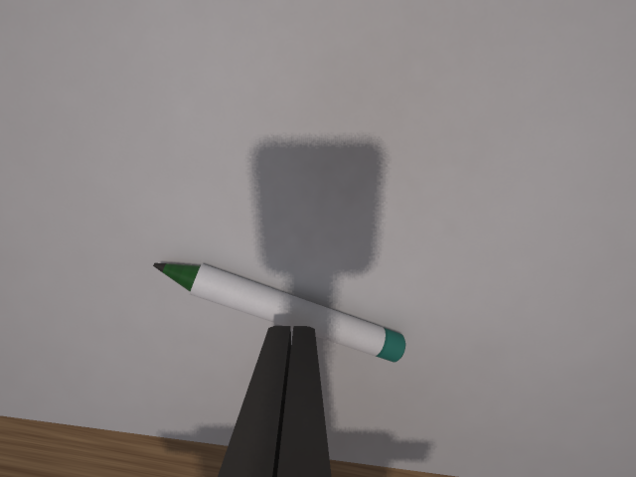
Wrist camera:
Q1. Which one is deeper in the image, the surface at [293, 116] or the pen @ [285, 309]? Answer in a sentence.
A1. The pen @ [285, 309] is deeper.

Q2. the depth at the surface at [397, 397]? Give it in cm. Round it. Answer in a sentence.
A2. The camera is 17 centimetres from the surface at [397, 397].

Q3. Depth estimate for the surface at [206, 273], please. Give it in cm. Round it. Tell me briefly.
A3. About 13 centimetres from the camera.

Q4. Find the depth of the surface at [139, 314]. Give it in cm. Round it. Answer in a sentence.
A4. The depth is 15 centimetres.

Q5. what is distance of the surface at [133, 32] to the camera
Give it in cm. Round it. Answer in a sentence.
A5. It's roughly 9 centimetres from the lens.

